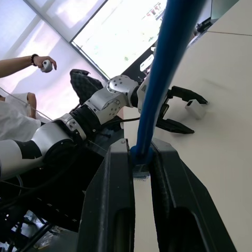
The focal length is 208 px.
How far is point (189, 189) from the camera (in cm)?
6.4
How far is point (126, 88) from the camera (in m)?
0.429
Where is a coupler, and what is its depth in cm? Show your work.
Location: (196, 108)
Edge pixels: (188, 102), (203, 116)
Size in pixels = √((203 - 188)² + (116 - 102)²) = 21 px
True size ≈ 3.8 cm
Distance = focal length × true size / size in pixels = 208 × 3.8 / 21 = 37.6 cm
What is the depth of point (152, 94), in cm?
6.0
